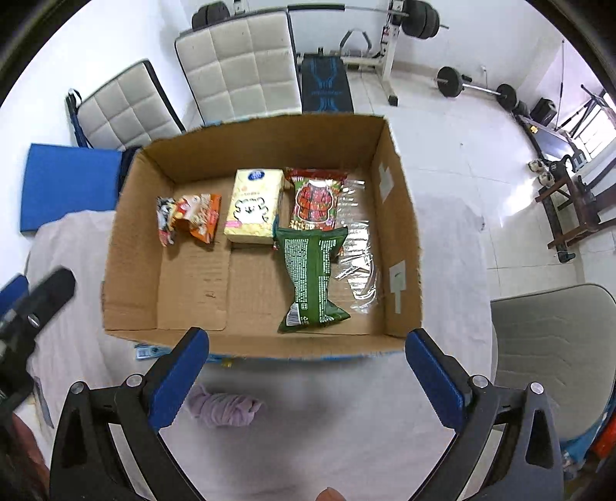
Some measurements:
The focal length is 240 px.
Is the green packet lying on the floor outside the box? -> No, the green packet is inside the box.
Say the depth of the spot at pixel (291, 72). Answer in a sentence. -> From where the picture was taken, the spot at pixel (291, 72) is about 61.4 cm away.
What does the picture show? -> A gripper is held over an open cardboard box with several snack packages inside, in a room with chairs and weightlifting equipment.
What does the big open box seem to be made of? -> Brown cardboard
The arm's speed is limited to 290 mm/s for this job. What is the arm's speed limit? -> The arm's speed limit is 290 mm/s.
